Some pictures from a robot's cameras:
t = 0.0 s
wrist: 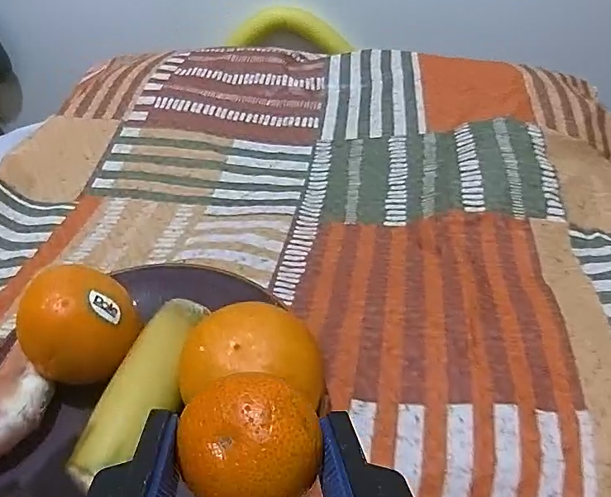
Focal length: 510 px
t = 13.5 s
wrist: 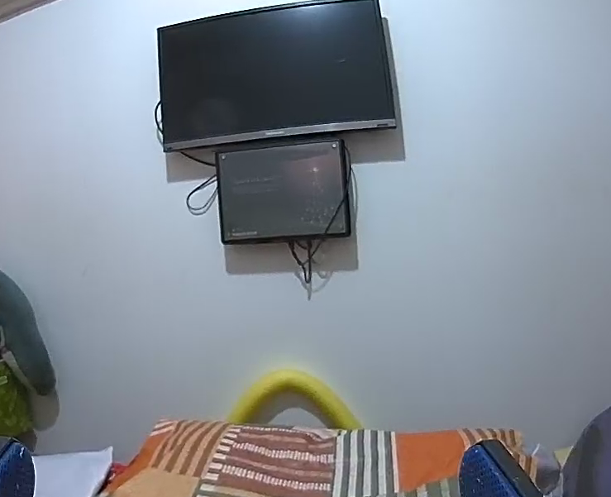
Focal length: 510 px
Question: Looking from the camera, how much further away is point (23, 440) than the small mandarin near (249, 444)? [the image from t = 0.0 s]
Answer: 129 millimeters

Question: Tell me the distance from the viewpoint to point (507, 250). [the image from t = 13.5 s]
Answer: 1498 millimeters

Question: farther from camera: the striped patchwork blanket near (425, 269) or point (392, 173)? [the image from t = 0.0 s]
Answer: Point (392, 173)

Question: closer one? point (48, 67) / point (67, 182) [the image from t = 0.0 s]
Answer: Point (67, 182)

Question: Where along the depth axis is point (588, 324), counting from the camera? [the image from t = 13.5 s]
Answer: 1465 millimeters

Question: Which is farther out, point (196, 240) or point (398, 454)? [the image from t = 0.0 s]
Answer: Point (196, 240)

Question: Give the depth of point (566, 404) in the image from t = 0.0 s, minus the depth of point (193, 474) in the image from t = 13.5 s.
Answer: -501 millimeters

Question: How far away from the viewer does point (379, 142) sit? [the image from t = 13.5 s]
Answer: 1543 millimeters

